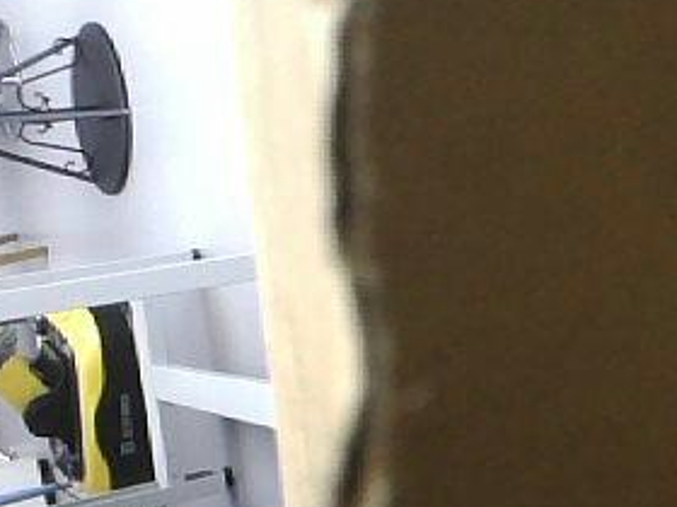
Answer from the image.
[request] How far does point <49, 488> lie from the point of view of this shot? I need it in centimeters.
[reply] 337.8 cm
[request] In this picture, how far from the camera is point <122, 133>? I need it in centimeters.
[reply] 311.4 cm
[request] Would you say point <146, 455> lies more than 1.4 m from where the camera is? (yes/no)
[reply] yes
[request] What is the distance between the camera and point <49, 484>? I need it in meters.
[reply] 3.391 m
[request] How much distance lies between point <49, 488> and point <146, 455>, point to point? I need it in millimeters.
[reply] 310 mm
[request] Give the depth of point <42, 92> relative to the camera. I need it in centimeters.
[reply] 349.0 cm
